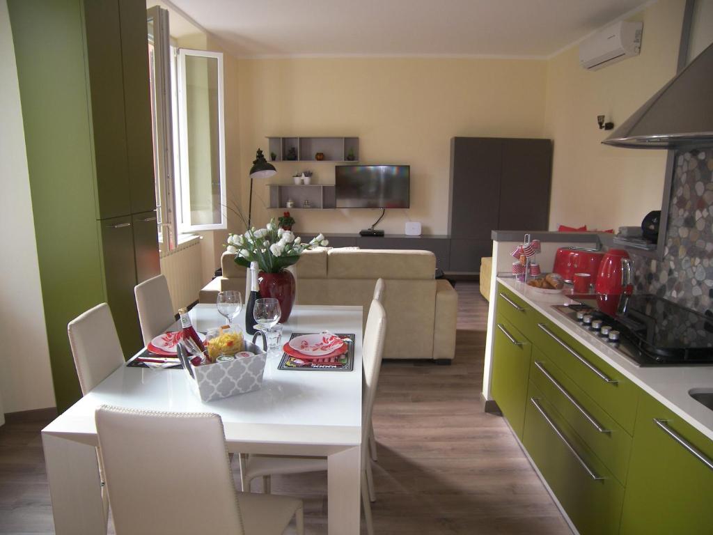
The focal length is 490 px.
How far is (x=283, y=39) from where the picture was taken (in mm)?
5652

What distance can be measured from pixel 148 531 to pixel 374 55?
6.20 meters

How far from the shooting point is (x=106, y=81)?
263 centimetres

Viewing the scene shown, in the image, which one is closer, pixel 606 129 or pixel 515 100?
pixel 606 129

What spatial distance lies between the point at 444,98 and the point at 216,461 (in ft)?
20.2

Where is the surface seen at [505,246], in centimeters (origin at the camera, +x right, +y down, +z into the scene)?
(84, -12, 277)

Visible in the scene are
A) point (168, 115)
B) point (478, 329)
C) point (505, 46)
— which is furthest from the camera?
point (505, 46)

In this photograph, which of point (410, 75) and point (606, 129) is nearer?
point (606, 129)

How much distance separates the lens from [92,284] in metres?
2.65

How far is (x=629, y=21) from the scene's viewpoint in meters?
4.42

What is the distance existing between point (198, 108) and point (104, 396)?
3.91 meters

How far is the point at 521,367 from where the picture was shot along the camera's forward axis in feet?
7.90

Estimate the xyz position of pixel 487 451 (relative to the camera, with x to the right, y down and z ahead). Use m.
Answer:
(0.68, 0.96, 2.54)

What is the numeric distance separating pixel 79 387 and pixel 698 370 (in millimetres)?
2887

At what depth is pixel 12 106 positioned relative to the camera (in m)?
2.48

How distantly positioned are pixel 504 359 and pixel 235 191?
4713mm

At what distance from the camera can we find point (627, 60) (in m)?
4.52

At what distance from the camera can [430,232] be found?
265 inches

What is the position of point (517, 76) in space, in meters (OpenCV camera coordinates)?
(2.10, -2.50, 6.38)

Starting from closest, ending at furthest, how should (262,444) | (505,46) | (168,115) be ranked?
(262,444), (168,115), (505,46)

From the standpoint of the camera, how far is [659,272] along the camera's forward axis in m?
2.28

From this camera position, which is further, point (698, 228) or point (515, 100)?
point (515, 100)

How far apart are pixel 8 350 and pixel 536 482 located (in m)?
2.86
